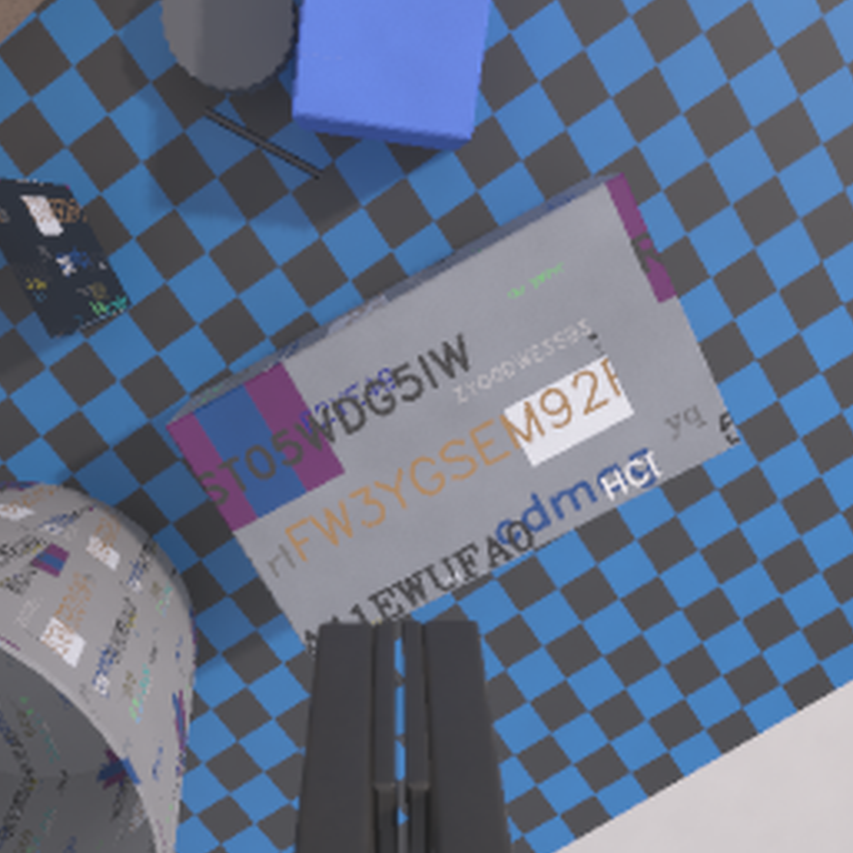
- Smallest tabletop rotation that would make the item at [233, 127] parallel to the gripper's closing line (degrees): 29 degrees
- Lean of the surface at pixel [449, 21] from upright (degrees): 90 degrees
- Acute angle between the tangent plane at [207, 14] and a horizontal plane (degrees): 0 degrees
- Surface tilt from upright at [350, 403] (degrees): 90 degrees
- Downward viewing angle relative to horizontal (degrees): 77 degrees
